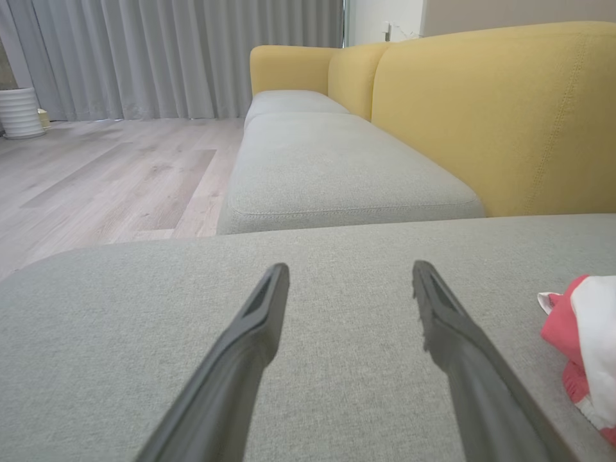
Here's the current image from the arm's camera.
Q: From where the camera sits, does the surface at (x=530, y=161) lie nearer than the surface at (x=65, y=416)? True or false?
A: False
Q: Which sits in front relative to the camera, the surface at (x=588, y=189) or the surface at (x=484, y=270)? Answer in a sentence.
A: The surface at (x=484, y=270) is nearer the lens.
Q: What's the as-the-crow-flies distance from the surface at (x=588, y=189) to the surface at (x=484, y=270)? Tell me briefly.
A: Best guess: 470 mm.
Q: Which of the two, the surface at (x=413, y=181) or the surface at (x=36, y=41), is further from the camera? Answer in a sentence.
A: That would be the surface at (x=36, y=41).
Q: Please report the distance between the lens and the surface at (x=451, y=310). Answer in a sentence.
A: The surface at (x=451, y=310) sits about 78 mm away.
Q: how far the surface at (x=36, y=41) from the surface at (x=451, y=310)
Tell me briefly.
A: About 4331 mm apart.
